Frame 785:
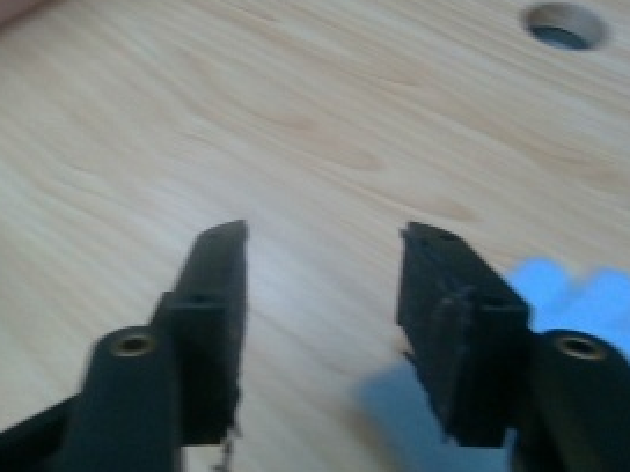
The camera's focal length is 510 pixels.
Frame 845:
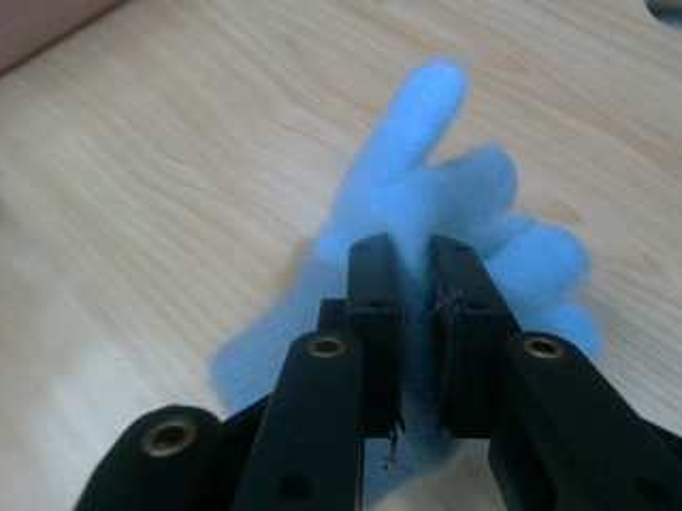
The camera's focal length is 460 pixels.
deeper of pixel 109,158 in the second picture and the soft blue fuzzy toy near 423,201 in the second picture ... pixel 109,158 in the second picture
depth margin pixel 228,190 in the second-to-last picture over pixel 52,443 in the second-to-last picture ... 7 inches
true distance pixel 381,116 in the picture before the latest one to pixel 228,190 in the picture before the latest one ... 4 inches
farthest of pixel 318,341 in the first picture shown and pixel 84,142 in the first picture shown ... pixel 84,142 in the first picture shown
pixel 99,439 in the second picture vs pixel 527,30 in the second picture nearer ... pixel 99,439 in the second picture
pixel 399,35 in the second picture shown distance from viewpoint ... 10 inches
